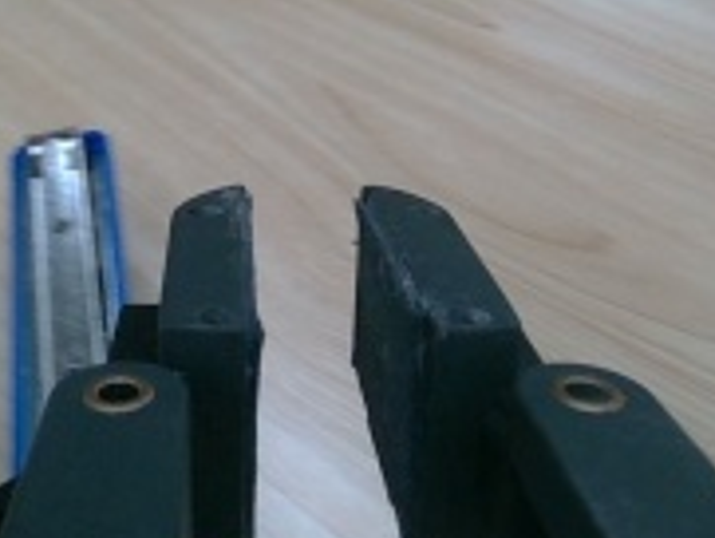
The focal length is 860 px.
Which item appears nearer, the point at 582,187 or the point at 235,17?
the point at 582,187

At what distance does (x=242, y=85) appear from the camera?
274mm

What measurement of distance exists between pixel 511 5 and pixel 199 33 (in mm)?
107

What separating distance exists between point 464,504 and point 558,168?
18.2cm

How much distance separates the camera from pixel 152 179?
0.816 feet

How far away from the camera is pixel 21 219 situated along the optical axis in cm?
19.0

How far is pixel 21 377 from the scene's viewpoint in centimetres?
17.1

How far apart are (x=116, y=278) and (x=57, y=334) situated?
0.018 metres

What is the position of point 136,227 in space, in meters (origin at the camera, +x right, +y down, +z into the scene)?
(-0.063, -0.012, 0.238)

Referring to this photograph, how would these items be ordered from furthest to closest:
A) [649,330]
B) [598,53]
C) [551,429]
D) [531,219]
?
1. [598,53]
2. [531,219]
3. [649,330]
4. [551,429]

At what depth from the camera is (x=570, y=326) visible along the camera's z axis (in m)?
0.219

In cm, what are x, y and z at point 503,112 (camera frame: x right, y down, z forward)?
(4.3, -4.7, 26.5)

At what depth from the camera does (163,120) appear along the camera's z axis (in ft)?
0.866

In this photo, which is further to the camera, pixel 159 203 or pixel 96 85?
pixel 96 85

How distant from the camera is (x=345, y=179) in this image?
0.249 metres

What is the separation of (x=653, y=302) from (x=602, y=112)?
0.068 metres

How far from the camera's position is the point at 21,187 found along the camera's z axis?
19.5cm

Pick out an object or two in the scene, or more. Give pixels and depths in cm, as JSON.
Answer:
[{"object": "swung-back cover", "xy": [69, 235], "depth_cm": 18.7}]
